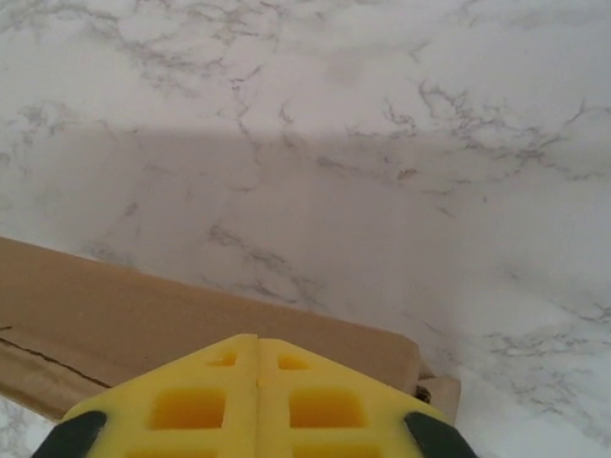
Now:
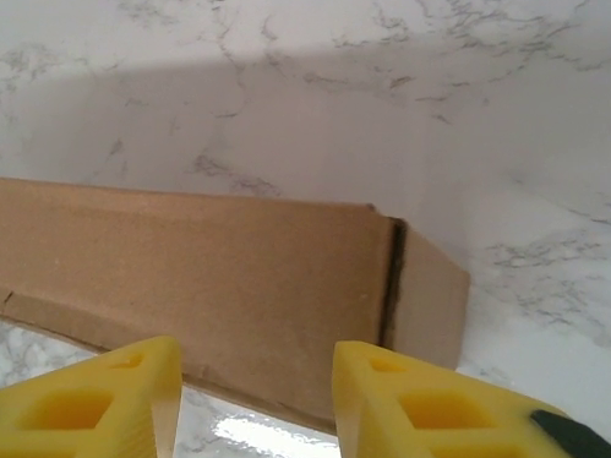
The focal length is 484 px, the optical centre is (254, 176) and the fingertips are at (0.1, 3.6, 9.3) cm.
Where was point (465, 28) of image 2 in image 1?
[467, 131]
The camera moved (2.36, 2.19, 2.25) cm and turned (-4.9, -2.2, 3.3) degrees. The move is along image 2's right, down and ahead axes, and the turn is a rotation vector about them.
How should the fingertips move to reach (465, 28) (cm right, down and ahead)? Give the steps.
Match in image 1: (467, 131)
Lens distortion: small
Corrected for the turn = (467, 131) rotated by (4.9, 2.2, -3.3) degrees = (488, 74)
Disparity in y = 74 - 28 = 46 px
Pixels from centre = 74 - 176 = -102 px
Depth = (focal length * move down - pixels from centre * move ahead) / disparity = (484 * 2.19 - (-102) * 2.25) / 46 = (1059.96 - (-229.5)) / 46 = 1289.46 / 46 = 28.0 cm
Right of the camera: about 12.4 cm
Down from the camera: about -8.6 cm
Offset = (right, down, depth) - fingertips = (12.4, -8.6, 28.0) - (0.1, 3.6, 9.3) = (12.3, -12.2, 18.7) cm
Between the fingers? no
